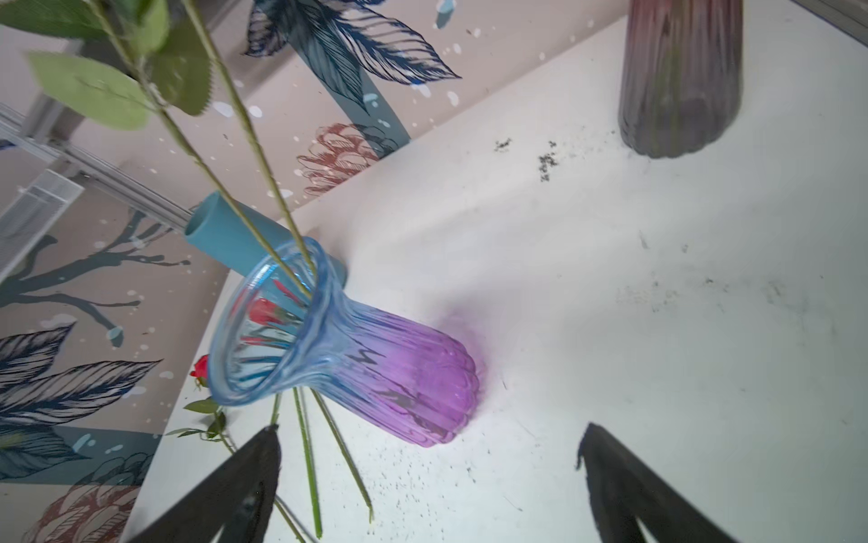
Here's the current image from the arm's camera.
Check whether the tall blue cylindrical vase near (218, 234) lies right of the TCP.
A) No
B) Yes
A
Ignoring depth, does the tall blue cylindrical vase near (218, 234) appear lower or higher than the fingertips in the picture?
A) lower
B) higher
B
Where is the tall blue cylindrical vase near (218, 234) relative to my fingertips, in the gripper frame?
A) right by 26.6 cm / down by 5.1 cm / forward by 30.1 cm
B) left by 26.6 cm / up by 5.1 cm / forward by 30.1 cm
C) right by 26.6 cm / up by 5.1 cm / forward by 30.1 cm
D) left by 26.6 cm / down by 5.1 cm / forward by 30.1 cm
D
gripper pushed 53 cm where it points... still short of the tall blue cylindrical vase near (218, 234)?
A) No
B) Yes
A
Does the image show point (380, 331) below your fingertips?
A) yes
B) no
B
